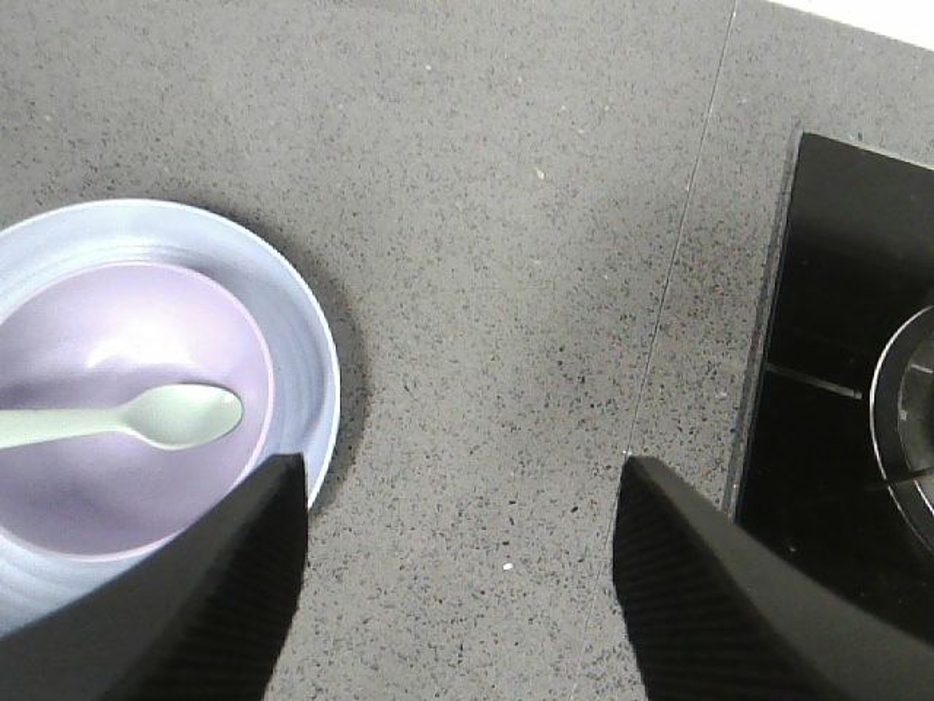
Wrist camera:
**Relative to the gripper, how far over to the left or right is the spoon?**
left: 14.0 cm

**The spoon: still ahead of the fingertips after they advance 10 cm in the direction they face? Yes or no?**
yes

